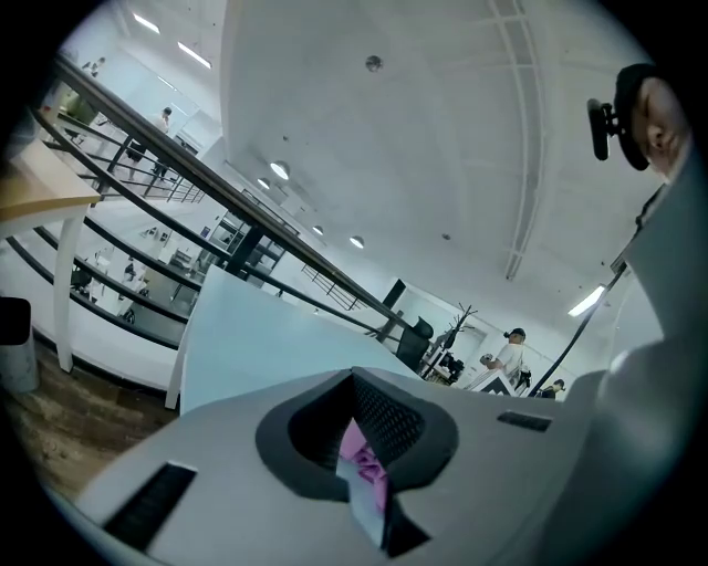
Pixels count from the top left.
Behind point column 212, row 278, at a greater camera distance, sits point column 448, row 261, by 12.5 feet.
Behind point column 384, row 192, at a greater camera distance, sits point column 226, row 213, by 4.4 feet.
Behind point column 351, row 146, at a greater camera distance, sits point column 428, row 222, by 2.6 feet.
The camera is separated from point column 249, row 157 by 12.7 feet.
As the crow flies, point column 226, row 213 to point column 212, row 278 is 21.8 feet.
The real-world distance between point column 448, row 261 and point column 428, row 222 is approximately 4.3 feet.
